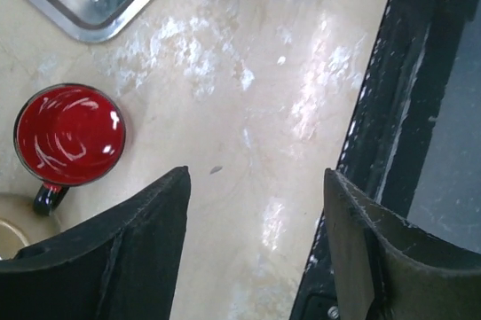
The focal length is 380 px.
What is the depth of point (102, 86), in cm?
40.9
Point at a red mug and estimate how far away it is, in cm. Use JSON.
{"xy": [70, 131], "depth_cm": 38.8}
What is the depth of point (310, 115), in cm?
46.6
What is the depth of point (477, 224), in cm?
51.3
